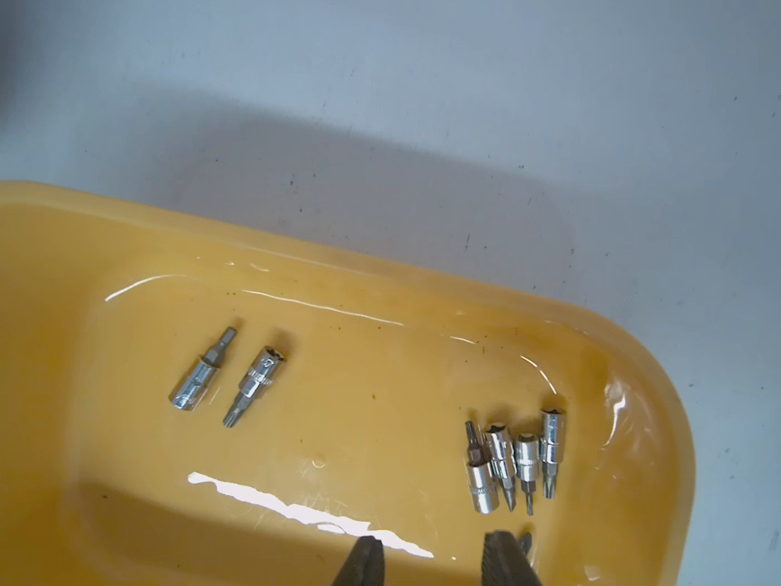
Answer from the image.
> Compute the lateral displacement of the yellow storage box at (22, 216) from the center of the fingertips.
Left by 11.8 cm
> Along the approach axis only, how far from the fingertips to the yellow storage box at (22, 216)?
5.2 cm
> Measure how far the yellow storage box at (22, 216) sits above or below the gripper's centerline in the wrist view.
Up by 6.6 cm
